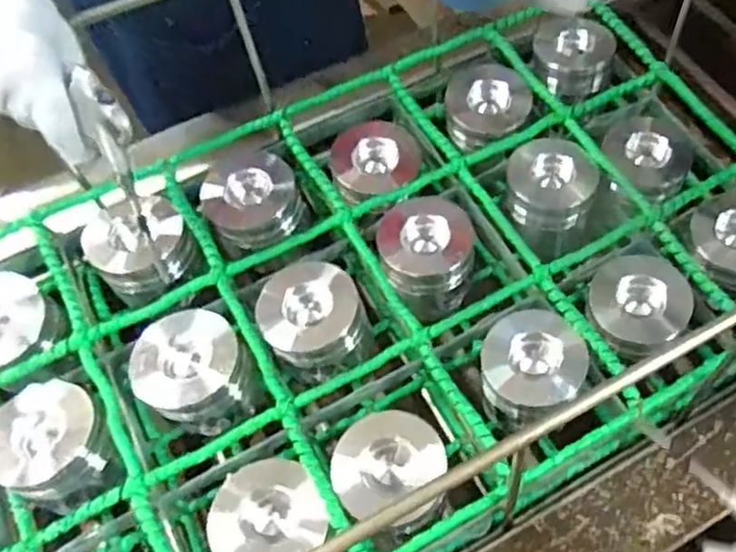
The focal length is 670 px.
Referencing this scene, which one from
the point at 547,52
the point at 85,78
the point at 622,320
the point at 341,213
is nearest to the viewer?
the point at 85,78

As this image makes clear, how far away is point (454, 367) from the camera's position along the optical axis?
671mm

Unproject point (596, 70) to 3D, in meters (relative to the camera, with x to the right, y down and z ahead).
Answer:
(0.265, -0.234, 0.758)

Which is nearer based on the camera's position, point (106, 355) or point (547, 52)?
point (106, 355)

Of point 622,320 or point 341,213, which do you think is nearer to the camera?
point 622,320

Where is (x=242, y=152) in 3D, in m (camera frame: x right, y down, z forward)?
(-0.132, -0.132, 0.786)

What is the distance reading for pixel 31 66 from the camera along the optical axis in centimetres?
54.6

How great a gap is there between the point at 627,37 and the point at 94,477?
71.5cm

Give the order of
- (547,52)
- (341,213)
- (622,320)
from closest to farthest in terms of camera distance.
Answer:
(622,320), (341,213), (547,52)

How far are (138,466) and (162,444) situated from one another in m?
0.093

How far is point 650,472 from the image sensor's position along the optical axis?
56.2cm

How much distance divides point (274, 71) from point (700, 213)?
0.489 meters

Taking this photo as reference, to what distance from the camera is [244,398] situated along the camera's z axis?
0.648 m

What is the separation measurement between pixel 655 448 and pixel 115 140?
0.519 meters

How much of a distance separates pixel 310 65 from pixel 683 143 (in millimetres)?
442

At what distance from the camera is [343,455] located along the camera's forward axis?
21.76 inches

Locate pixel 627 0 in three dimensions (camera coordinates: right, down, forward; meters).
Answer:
(0.354, -0.371, 0.897)

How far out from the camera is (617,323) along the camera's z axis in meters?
0.599

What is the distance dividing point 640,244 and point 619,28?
0.265 m

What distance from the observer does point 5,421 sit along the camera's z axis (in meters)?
0.625

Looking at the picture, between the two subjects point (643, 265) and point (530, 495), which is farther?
point (643, 265)

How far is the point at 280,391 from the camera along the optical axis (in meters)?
0.579

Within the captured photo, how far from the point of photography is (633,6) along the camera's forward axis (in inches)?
35.29
